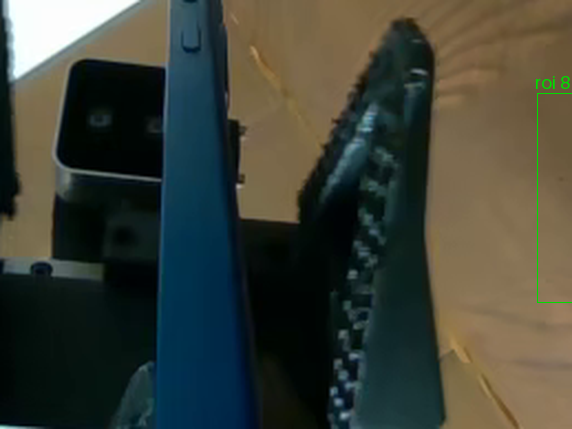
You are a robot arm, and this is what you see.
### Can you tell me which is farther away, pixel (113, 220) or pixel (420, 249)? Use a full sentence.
Given pixel (113, 220) and pixel (420, 249), the farther one from the lens is pixel (113, 220).

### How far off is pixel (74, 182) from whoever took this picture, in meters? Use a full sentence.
The range from the camera to pixel (74, 182) is 0.204 m.

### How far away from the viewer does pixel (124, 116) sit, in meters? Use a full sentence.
In this image, the depth of pixel (124, 116) is roughly 0.214 m.

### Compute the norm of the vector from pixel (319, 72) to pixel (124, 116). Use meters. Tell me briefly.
Straight-line distance, pixel (319, 72) to pixel (124, 116): 0.580 m.

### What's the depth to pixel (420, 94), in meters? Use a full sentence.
Along the camera's viewing axis, pixel (420, 94) is 0.120 m out.

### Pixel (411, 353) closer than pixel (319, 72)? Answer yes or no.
Yes

